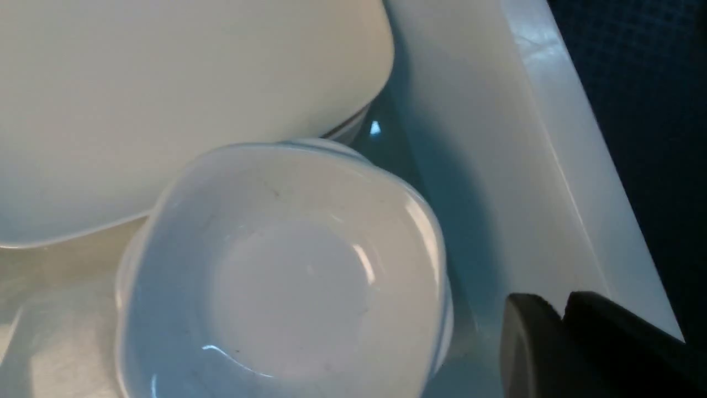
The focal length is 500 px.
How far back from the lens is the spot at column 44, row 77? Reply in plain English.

The spot at column 44, row 77 sits 0.258 m from the camera.

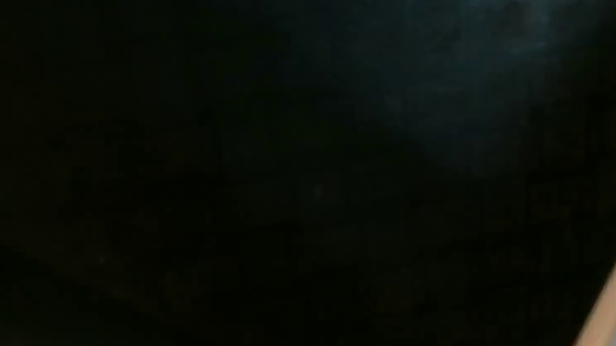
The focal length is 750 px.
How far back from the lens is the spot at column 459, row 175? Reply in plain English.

The spot at column 459, row 175 sits 0.133 m from the camera.

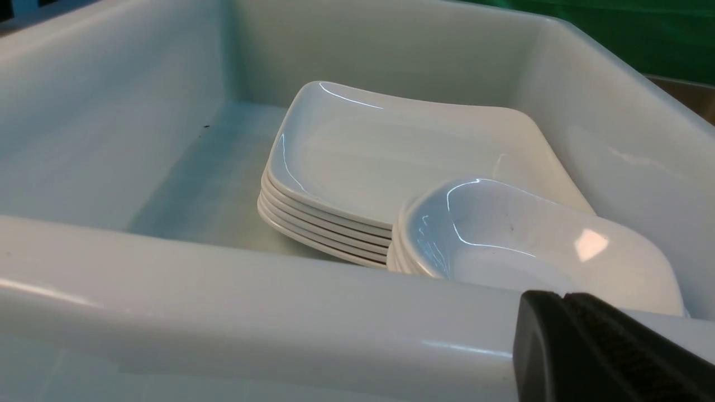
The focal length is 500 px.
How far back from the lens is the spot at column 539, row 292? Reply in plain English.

The spot at column 539, row 292 sits 0.117 m from the camera.

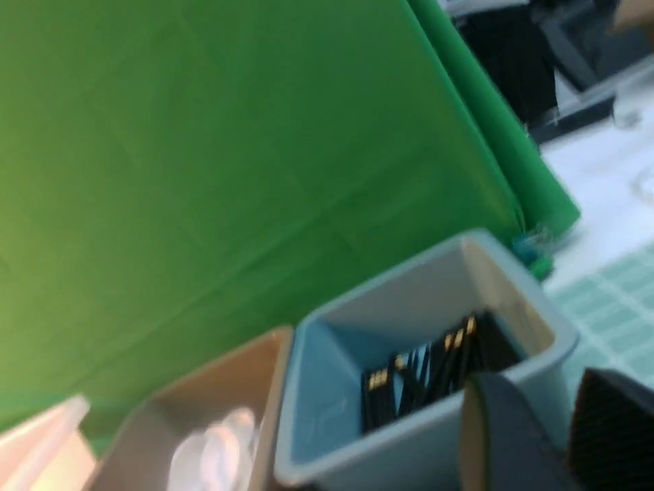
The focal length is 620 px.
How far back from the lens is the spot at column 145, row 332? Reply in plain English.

The spot at column 145, row 332 sits 0.643 m from the camera.

